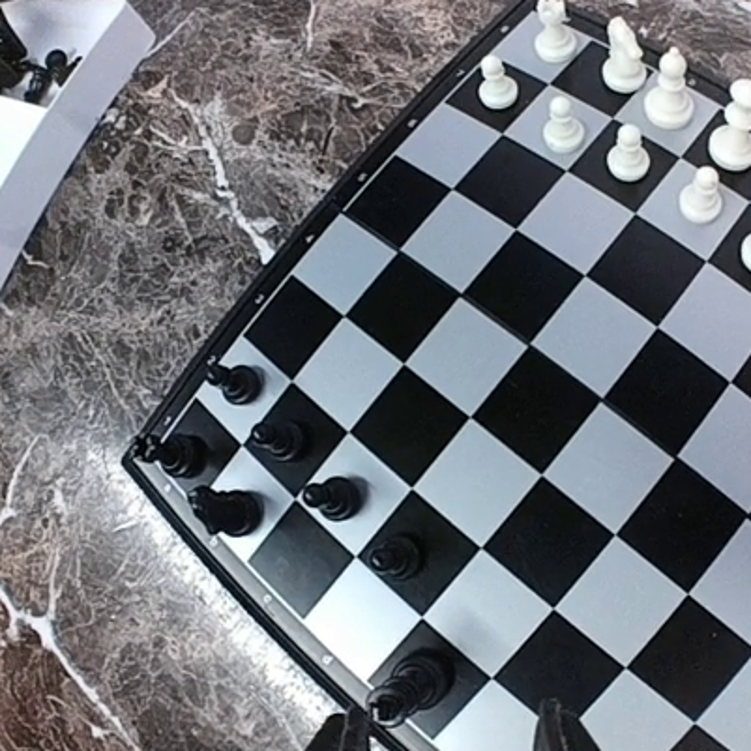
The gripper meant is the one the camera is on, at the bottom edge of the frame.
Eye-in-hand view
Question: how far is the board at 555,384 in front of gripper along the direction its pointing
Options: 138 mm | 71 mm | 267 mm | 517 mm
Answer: 138 mm

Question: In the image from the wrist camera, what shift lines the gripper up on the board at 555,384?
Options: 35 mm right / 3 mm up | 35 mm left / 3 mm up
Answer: 35 mm right / 3 mm up

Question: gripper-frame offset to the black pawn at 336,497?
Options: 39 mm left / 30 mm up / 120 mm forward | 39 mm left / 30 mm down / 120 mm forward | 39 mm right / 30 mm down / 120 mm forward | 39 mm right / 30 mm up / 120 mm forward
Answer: 39 mm left / 30 mm down / 120 mm forward

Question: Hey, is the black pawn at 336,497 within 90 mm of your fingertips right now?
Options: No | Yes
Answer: No

